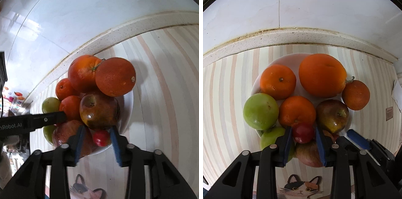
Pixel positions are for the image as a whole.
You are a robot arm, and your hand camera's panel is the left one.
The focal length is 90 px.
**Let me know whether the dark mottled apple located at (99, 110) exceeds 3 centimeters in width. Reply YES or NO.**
YES

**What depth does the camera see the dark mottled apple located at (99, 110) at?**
116 millimeters

